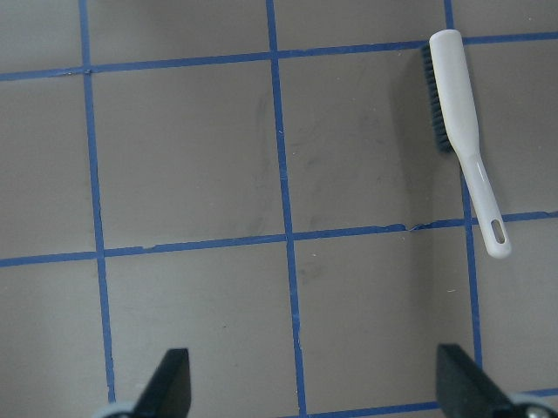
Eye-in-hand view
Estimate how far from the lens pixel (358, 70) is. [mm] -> 532 millimeters
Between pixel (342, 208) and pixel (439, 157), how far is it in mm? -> 147 millimeters
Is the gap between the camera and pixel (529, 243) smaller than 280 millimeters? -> no
